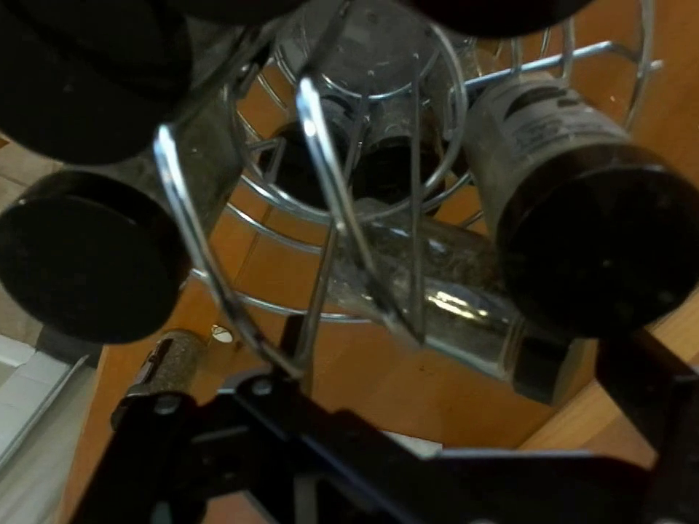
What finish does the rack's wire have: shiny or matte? Shiny
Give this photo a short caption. Gripper near a wire rack of glass jars
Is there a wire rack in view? Yes, a shiny metal one
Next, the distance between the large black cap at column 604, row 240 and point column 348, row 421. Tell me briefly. Around 7.1 centimetres, point to point.
